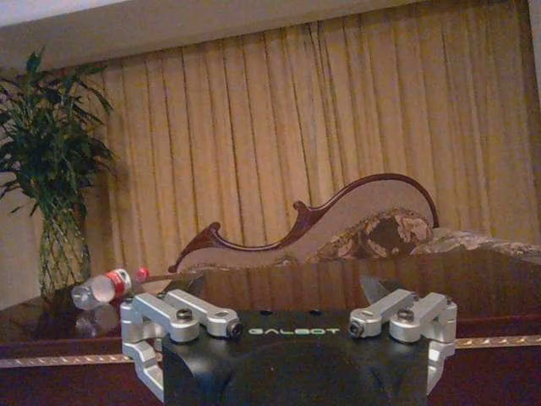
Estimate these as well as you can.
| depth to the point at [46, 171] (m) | 2.07 |
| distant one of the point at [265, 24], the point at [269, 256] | point at [265, 24] |
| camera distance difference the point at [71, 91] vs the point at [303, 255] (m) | 0.37 |
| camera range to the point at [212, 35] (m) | 2.54 |
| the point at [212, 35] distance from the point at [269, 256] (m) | 1.77 |
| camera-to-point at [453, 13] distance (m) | 2.46 |
